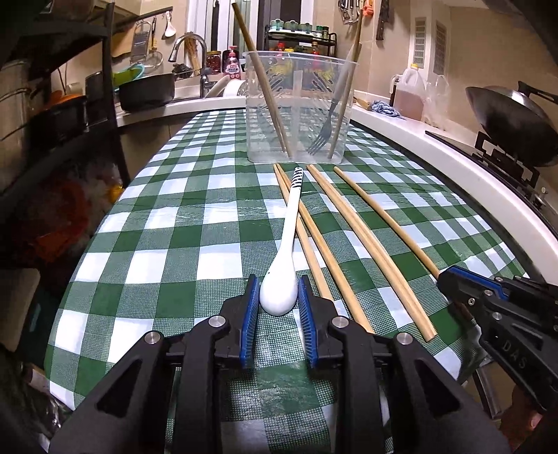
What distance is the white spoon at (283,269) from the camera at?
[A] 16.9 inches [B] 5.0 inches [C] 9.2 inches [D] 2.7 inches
[B]

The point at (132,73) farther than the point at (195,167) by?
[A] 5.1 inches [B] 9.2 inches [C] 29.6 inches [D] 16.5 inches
[D]

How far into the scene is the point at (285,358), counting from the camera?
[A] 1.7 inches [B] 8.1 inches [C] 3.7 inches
[C]

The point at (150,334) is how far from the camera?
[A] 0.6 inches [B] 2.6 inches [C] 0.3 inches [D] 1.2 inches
[B]

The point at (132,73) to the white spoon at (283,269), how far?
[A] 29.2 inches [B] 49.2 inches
[B]

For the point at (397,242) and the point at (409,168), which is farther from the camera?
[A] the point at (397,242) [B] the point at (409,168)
[B]

